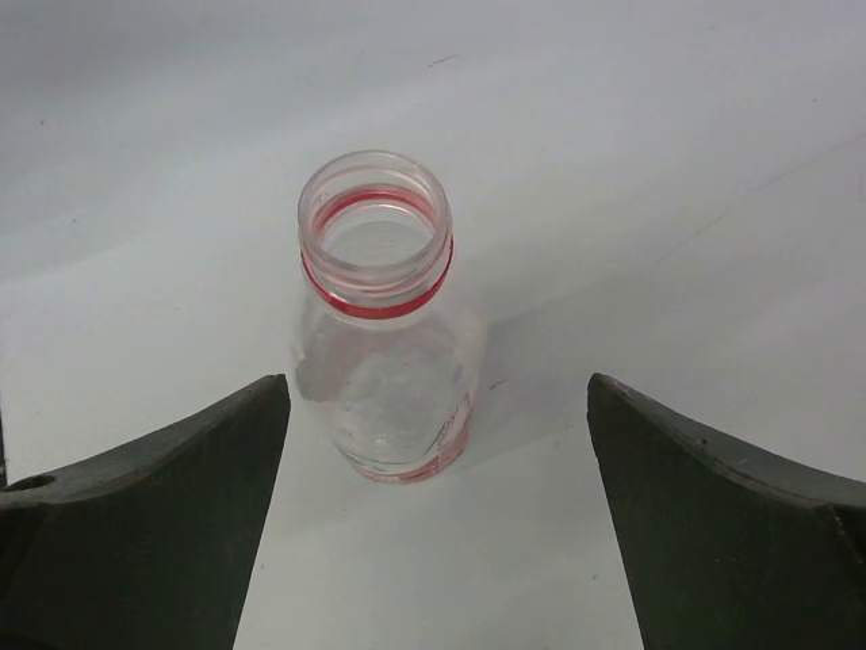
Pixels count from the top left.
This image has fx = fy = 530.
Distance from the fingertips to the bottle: 0.054 meters.
